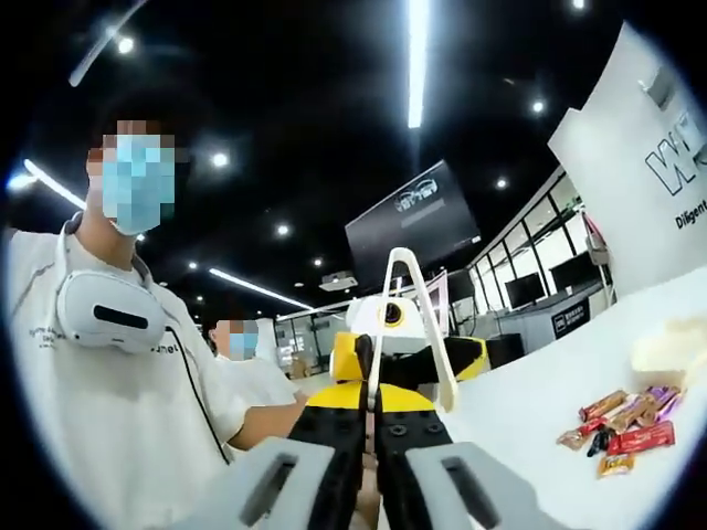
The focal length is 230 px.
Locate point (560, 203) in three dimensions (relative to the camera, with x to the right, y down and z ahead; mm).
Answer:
(2971, -1147, 2504)

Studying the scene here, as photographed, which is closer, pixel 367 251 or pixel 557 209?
pixel 367 251

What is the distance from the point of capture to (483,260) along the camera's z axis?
16.689 ft

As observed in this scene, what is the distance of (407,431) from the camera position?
7.0 cm

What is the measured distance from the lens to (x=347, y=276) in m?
5.19

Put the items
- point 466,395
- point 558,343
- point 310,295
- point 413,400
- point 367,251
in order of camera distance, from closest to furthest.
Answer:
point 413,400 < point 466,395 < point 558,343 < point 367,251 < point 310,295

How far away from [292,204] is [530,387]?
3.04m

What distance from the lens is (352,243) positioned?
1117 millimetres

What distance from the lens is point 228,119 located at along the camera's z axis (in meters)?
1.45

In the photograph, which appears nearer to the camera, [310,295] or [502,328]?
[502,328]

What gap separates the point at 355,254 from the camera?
3.629ft

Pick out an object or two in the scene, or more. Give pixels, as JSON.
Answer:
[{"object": "white shirt", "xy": [122, 364]}]

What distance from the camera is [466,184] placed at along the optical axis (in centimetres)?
304.6

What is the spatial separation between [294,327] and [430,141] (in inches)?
192.75

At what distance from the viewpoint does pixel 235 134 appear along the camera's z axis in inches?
64.05

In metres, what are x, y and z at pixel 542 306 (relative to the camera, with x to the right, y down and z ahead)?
(1.724, 0.273, 1.791)

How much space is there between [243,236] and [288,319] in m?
2.91

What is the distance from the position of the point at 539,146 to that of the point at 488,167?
0.89 metres
